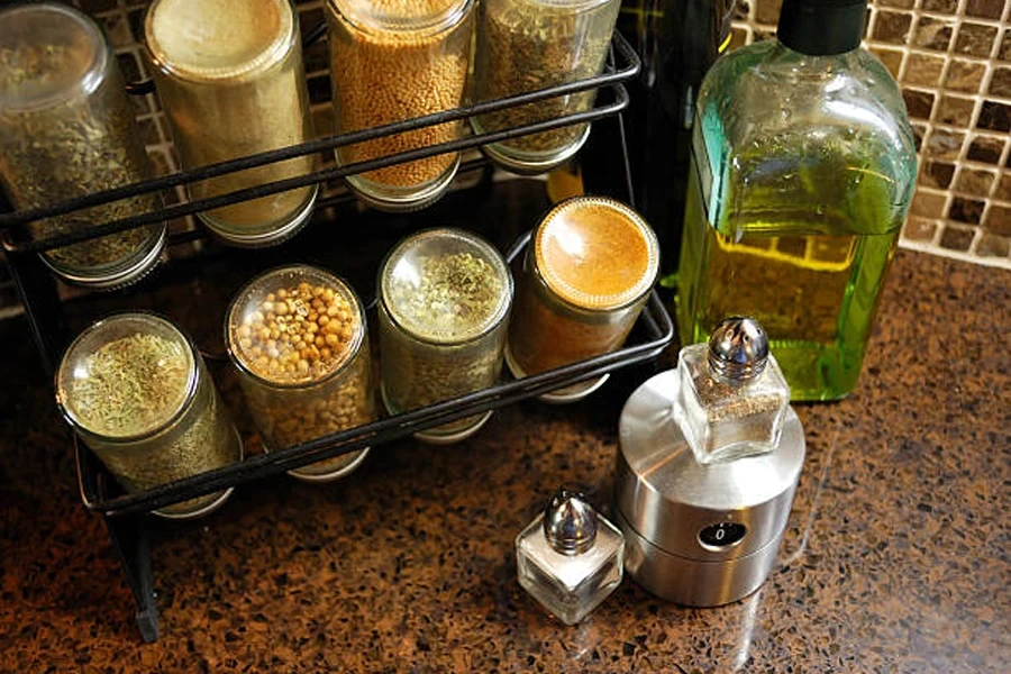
Please tell me the depth of the glass spice jar at 303,362 as seen from the camera. Measure in cm.
Depth: 62.9 cm.
Depth estimate for the jar of dried green herbs at 443,324, please. Measure in cm.
I'd estimate 63.6 cm.
Checking: how far is the salt shaker at 731,393 from my camera right now (cm)?
62.0 cm.
